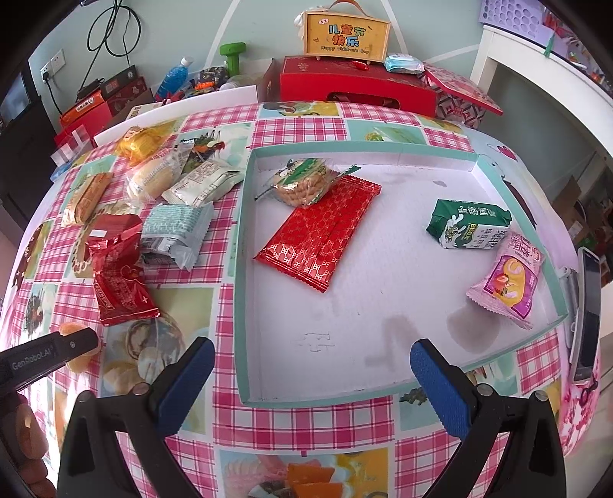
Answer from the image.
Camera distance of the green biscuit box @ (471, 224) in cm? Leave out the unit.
15.0
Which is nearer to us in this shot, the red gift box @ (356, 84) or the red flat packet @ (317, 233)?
red flat packet
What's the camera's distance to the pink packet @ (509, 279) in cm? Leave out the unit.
13.5
